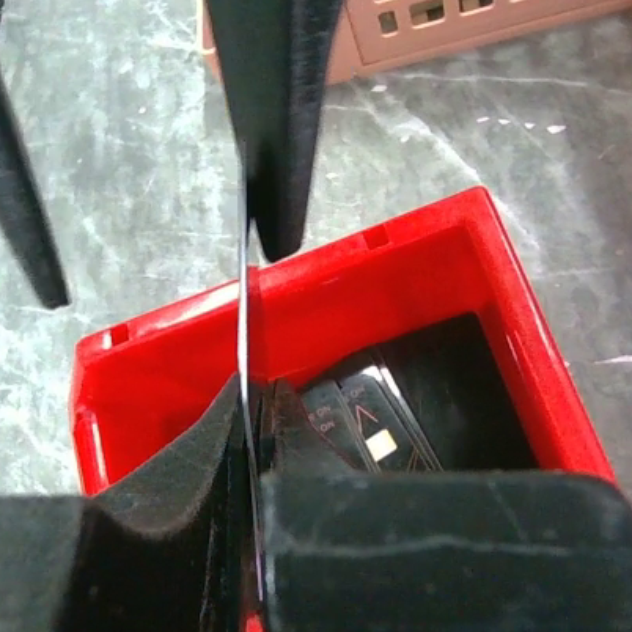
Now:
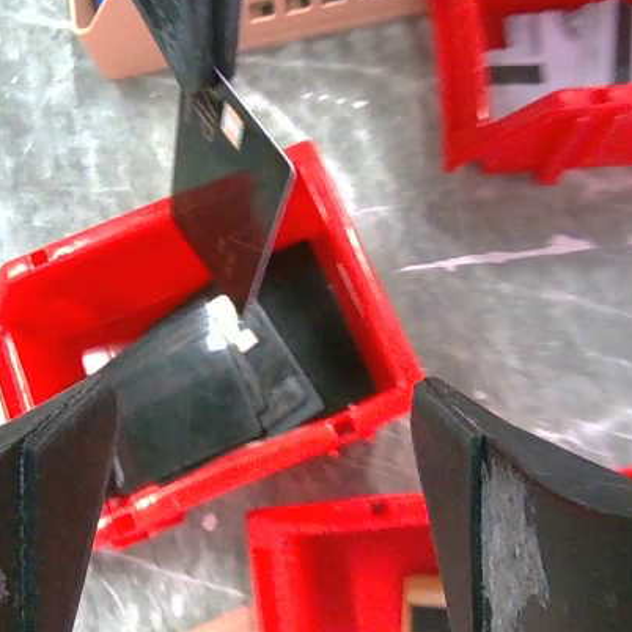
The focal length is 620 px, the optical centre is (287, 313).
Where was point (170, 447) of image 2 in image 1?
hidden
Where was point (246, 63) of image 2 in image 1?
[404, 81]
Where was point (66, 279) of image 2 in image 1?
[158, 355]
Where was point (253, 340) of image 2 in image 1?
[391, 446]
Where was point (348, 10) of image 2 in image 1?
[545, 4]
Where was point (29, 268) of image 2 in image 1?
[108, 346]
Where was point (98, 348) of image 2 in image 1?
hidden
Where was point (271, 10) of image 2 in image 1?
[440, 11]
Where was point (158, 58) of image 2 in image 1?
hidden
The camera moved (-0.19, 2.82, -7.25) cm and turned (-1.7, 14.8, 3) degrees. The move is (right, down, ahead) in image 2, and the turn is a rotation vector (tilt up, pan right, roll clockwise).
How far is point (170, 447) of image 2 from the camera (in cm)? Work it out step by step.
In image 1: hidden, so can't triangulate
Depth by eye ≈ 30.0 cm
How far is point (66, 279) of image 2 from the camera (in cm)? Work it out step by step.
In image 1: (158, 355)
Lens distortion: small
Without the rotation = (158, 355) rotated by (1.7, -14.8, -3) degrees = (-20, 351)
Disparity in x = -20 - 66 = -86 px
Pixels from centre = -20 - 287 = -307 px
Depth = (focal length * move right - pixels from centre * move ahead) / disparity = (620 * (-0.19) - (-307) * (-7.25)) / (-86) = (-117.8 - 2225.75) / (-86) = -2343.55 / (-86) = 27.3 cm
